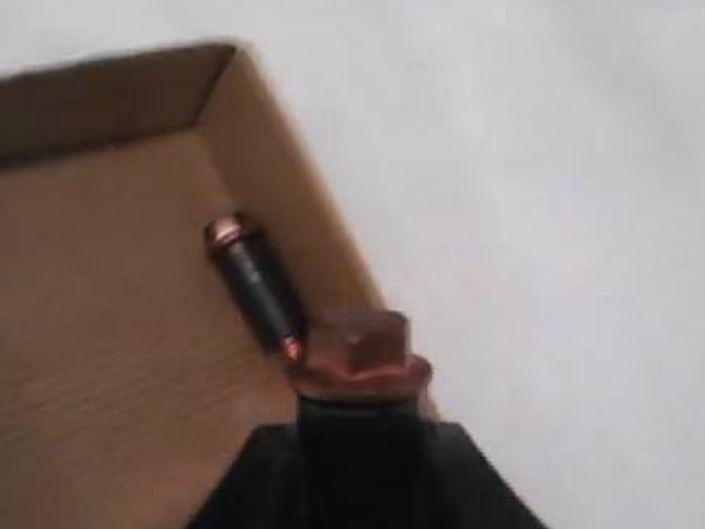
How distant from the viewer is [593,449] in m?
0.28

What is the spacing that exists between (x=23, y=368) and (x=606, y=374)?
0.20m

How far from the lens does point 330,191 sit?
28.1 cm

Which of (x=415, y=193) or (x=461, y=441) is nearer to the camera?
(x=461, y=441)

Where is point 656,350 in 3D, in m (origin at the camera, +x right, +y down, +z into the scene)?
(0.118, 0.033, 0.314)

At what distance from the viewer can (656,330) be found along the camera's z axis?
318 millimetres

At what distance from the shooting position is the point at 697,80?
1.268ft

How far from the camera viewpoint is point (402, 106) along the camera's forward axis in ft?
1.01

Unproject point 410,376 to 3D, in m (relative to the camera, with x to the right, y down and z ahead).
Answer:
(0.007, 0.014, 0.103)

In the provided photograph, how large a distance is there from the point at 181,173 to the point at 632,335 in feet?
0.59

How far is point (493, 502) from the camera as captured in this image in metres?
0.09

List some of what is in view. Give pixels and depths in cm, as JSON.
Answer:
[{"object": "box", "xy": [25, 395], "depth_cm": 21.6}]

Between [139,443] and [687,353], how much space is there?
21.4cm

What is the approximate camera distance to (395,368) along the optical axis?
0.340 ft

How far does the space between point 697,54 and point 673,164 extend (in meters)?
0.07

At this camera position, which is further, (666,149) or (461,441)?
(666,149)

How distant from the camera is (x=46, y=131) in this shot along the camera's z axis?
0.23 metres

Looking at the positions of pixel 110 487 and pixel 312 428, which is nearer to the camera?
pixel 312 428
